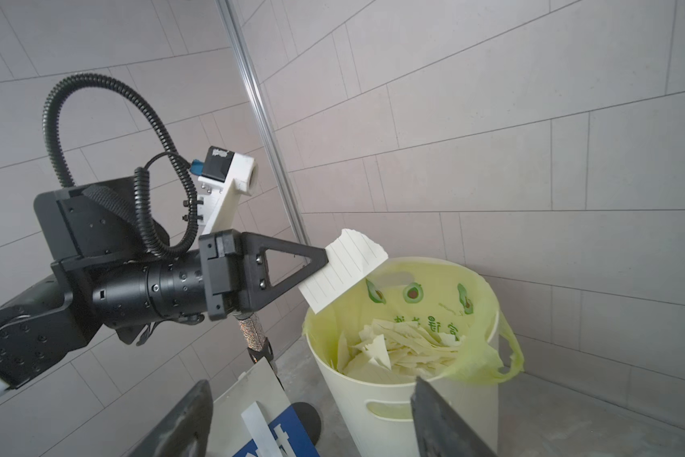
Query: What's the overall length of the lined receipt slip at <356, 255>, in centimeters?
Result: 8.3 cm.
